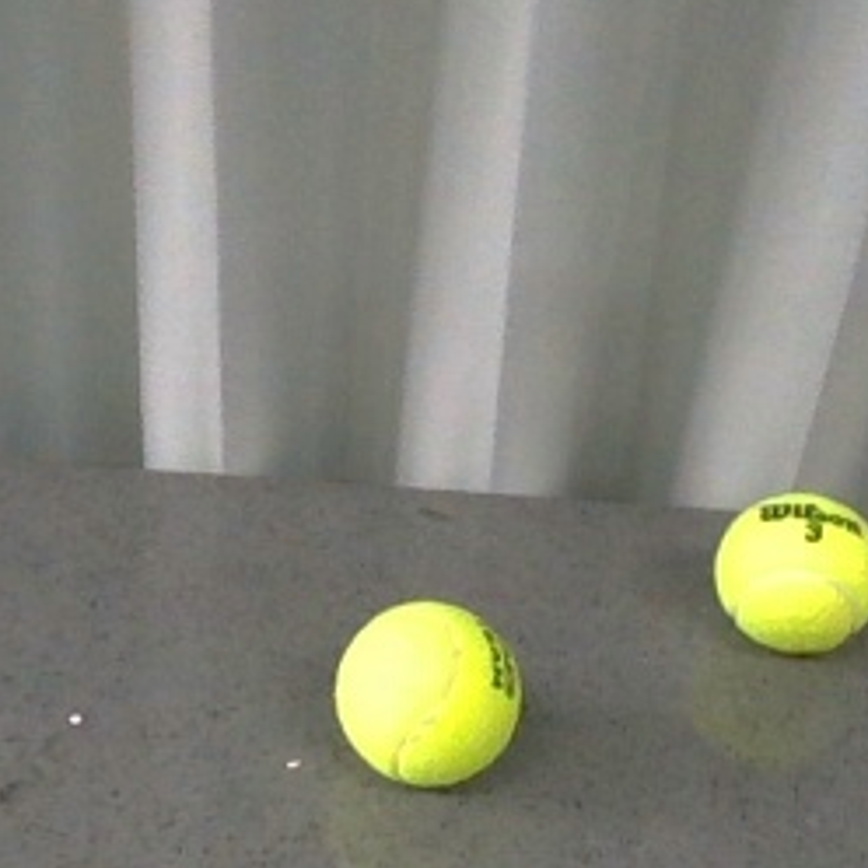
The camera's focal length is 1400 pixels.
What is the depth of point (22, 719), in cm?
54.4
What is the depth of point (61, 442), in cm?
75.2
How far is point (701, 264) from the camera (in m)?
0.669
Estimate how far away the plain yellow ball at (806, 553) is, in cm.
59.4
